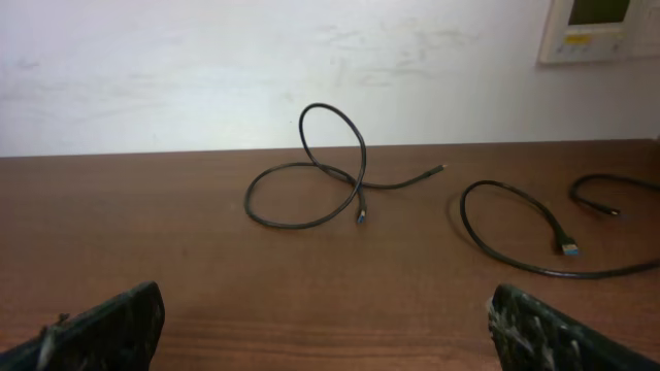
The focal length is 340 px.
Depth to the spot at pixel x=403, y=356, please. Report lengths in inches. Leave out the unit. 10.3
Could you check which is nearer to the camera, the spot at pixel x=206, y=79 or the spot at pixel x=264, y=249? spot at pixel x=264, y=249
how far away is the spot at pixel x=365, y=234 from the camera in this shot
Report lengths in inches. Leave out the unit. 15.7
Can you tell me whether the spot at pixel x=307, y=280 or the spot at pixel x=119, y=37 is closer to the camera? spot at pixel x=307, y=280
